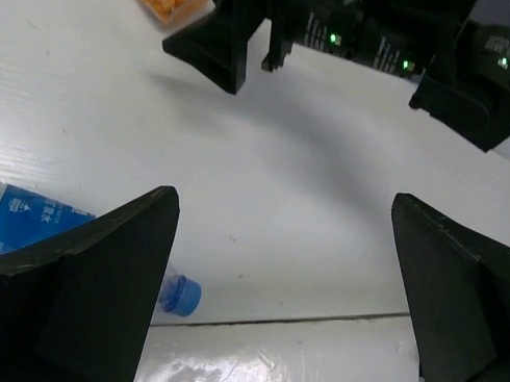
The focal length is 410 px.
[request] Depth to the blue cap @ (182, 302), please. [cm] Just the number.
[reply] 35.6
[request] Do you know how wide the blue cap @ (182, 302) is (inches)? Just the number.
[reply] 1.0
